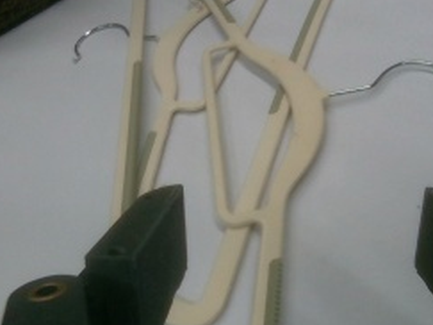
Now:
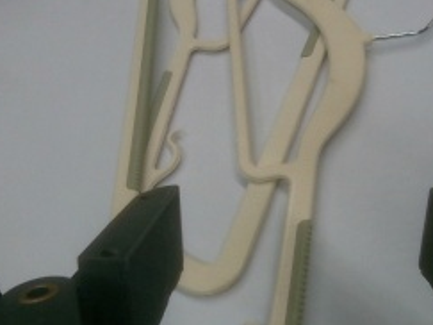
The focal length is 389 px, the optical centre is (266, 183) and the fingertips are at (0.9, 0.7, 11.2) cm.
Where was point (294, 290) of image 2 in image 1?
[269, 321]
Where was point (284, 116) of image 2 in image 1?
[255, 168]
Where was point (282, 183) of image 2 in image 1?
[255, 227]
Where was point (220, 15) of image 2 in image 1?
[197, 78]
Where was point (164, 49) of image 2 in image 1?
[149, 112]
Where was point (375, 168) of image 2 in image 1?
[336, 209]
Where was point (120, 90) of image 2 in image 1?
[110, 150]
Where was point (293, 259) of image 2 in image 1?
[266, 294]
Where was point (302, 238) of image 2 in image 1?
[274, 275]
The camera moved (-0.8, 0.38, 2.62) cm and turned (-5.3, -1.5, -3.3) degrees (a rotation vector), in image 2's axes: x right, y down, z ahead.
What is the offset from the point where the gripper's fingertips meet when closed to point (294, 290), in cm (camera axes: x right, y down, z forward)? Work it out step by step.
Same point in image 1: (269, 321)
Lens distortion: small
Corrected for the turn = (269, 321) rotated by (5.3, 1.5, 3.3) degrees = (272, 282)
Parallax in x = 272 - 294 = -22 px
Pixels from centre = 272 - 266 = 6 px
Depth = (focal length * move right - pixels from centre * move ahead) / parallax = (389 * (-0.8) - 6 * 2.62) / (-22) = (-311.2 - 15.72) / (-22) = -326.92 / (-22) = 14.9 cm
Right of the camera = (x - centre x) * depth / focal length = (294 - 266) * 14.9 / 389 = 1.1 cm
Down from the camera = (y - centre y) * depth / focal length = (290 - 183) * 14.9 / 389 = 4.1 cm
From the fingertips = (right, down, depth) - fingertips = (1.1, 4.1, 14.9) - (0.9, 0.7, 11.2) = (0.2, 3.4, 3.7) cm
Is that point where the fingertips would close? no
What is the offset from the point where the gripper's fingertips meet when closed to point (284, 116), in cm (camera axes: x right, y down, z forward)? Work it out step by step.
Same point in image 1: (255, 168)
Lens distortion: small
Corrected for the turn = (255, 168) rotated by (5.3, 1.5, 3.3) degrees = (267, 131)
Parallax in x = 267 - 284 = -17 px
Pixels from centre = 267 - 266 = 1 px
Depth = (focal length * move right - pixels from centre * move ahead) / parallax = (389 * (-0.8) - 1 * 2.62) / (-17) = (-311.2 - 2.62) / (-17) = -313.82 / (-17) = 18.5 cm
Right of the camera = (x - centre x) * depth / focal length = (284 - 266) * 18.5 / 389 = 0.9 cm
Down from the camera = (y - centre y) * depth / focal length = (116 - 183) * 18.5 / 389 = -3.2 cm
From the fingertips = (right, down, depth) - fingertips = (0.9, -3.2, 18.5) - (0.9, 0.7, 11.2) = (0.0, -3.9, 7.3) cm
Is that point where the fingertips would close? no
